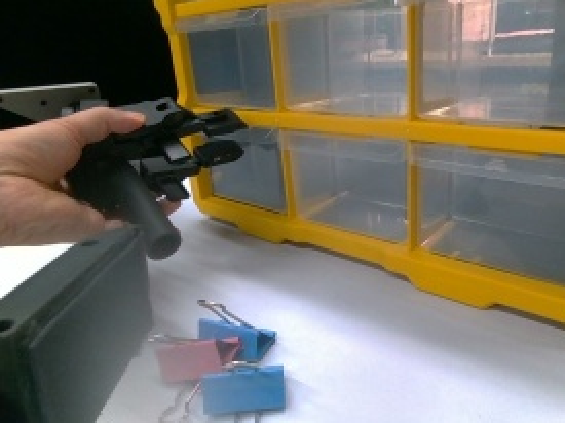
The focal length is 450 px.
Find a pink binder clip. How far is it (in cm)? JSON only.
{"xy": [187, 358], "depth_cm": 25.2}
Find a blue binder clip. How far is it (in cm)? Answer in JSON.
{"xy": [257, 339], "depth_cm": 26.2}
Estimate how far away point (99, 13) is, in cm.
80.8
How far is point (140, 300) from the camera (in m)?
0.087
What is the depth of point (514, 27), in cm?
23.8
